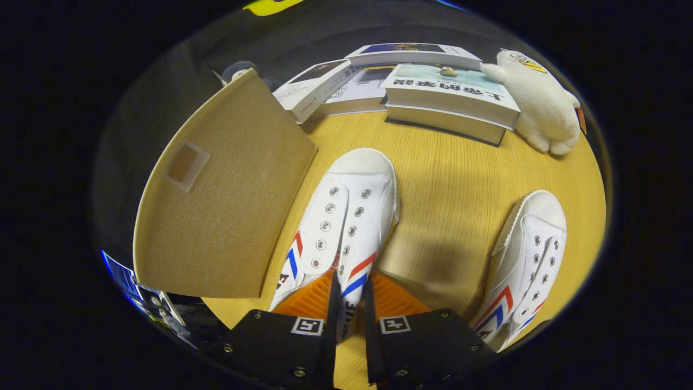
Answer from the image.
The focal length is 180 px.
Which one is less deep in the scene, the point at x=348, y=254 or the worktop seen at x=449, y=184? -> The point at x=348, y=254
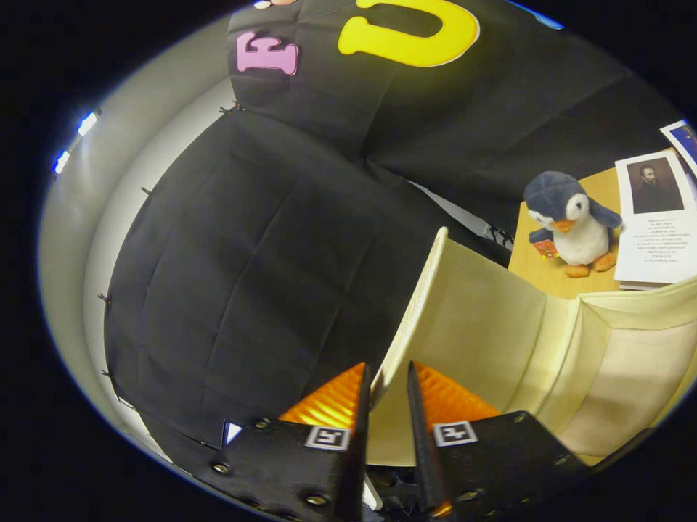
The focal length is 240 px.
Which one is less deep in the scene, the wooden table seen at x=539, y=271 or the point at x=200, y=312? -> The wooden table seen at x=539, y=271
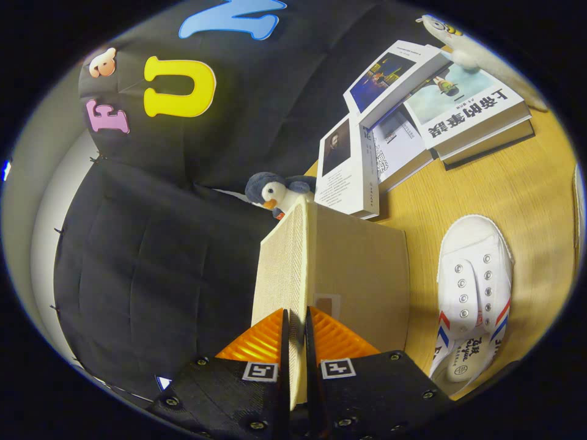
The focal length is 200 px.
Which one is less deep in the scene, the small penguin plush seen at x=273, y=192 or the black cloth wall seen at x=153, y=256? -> The small penguin plush
